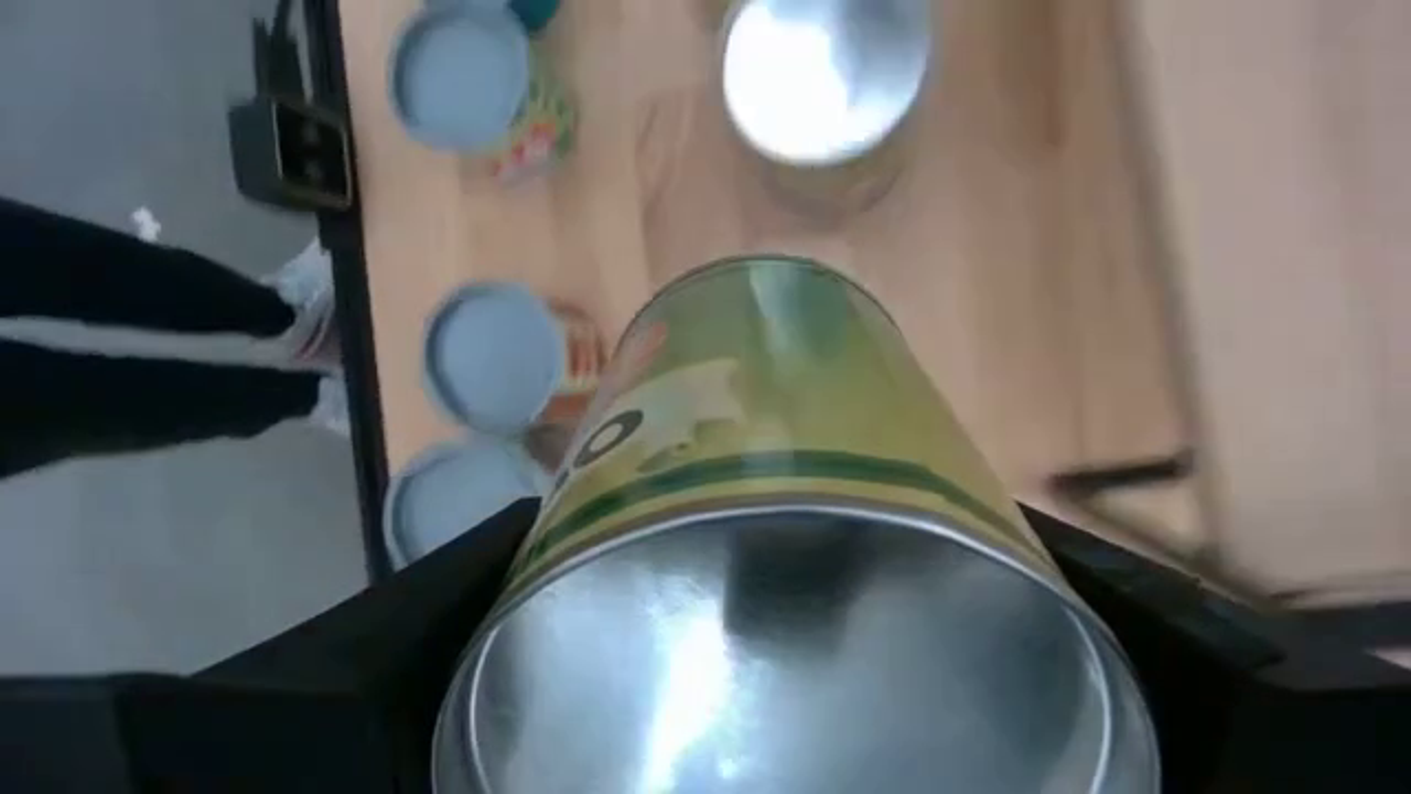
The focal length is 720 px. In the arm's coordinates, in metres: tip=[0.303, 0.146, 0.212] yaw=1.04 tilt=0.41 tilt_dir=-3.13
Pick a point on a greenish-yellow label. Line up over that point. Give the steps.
Greenish-yellow label: at (821, 437)
Going straight down, the gripper lands at: (830, 438)
Offset right in the picture: about 0.010 m
Offset up in the picture: about 0.015 m
Picture right, in the arm's axes = (cos(yaw), sin(yaw)) = (cos(1.04), sin(1.04)) = (0.506, 0.862)
Picture up, in the arm's axes = (-sin(yaw), cos(yaw)) = (-0.862, 0.506)
Move = offset right * picture right + offset up * picture up = 0.010 * (0.506, 0.862) + 0.015 * (-0.862, 0.506) = (-0.008, 0.016) m
New position = tip + move = (0.303, 0.146) + (-0.008, 0.016) = (0.295, 0.162) m
Distance to move = sqrt((-0.008)^2 + 0.016^2) = 0.018 m
Lined up already (within 0.02 m)? 0.018 < 0.02, so yes
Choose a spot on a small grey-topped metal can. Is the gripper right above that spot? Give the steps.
Small grey-topped metal can: at (825, 58)
Going straight down, the gripper lands at: (830, 438)
Offset right in the picture: about 0.002 m
Offset up in the picture: about 0.127 m
Picture right, in the arm's axes = (cos(yaw), sin(yaw)) = (cos(1.04), sin(1.04)) = (0.506, 0.862)
Picture up, in the arm's axes = (-sin(yaw), cos(yaw)) = (-0.862, 0.506)
Move = offset right * picture right + offset up * picture up = 0.002 * (0.506, 0.862) + 0.127 * (-0.862, 0.506) = (-0.108, 0.066) m
New position = tip + move = (0.303, 0.146) + (-0.108, 0.066) = (0.195, 0.212) m
Distance to move = sqrt((-0.108)^2 + 0.066^2) = 0.127 m
Lined up (within 0.02 m)? 0.127 >= 0.02, so no
